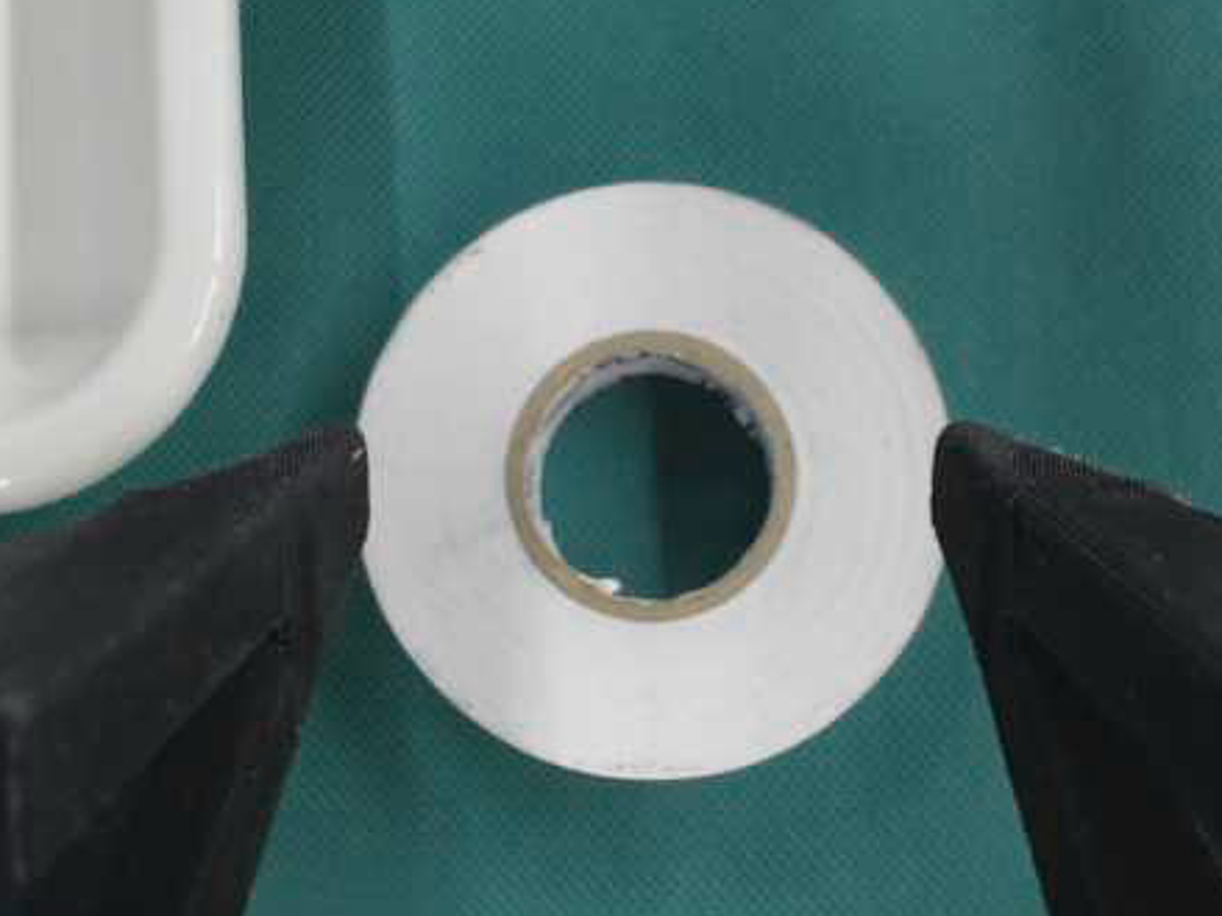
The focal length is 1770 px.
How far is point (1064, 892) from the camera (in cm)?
13.2
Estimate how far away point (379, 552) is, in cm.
22.1
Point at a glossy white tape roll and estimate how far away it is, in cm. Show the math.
Location: (602, 285)
Edge pixels: (654, 185), (654, 778)
Size in the image = 778 - 185 = 593 px
Physical size ≈ 7.4 cm
Distance = focal length * physical size / size in the image = 1770 * 7.4 / 593 = 22.1 cm
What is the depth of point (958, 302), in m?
0.24
